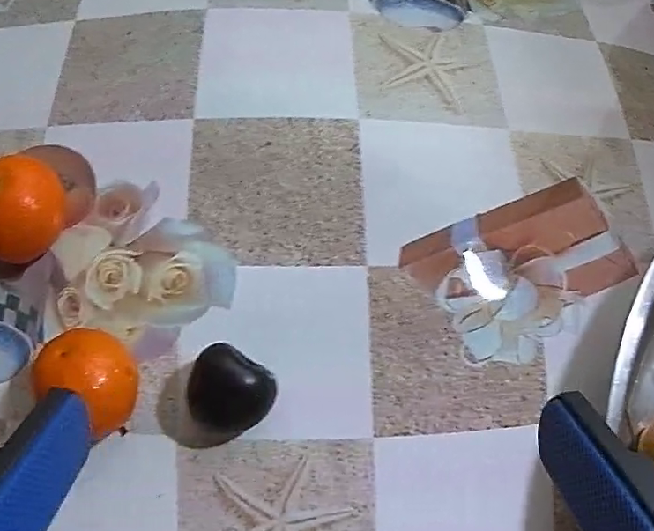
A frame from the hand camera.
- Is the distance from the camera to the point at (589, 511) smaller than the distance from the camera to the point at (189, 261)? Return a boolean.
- true
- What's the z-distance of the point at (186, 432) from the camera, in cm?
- around 17 cm
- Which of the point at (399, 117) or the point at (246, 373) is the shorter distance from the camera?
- the point at (246, 373)
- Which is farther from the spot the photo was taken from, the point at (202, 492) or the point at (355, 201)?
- the point at (355, 201)
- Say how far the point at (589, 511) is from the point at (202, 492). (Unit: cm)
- around 12 cm
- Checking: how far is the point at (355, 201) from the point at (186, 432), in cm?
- around 10 cm
